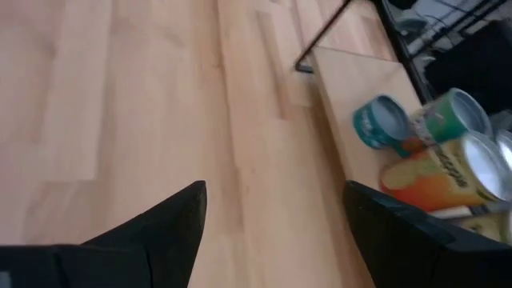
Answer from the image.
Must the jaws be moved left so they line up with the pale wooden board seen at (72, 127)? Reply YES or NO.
YES.
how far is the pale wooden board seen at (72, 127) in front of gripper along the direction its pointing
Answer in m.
0.143 metres.
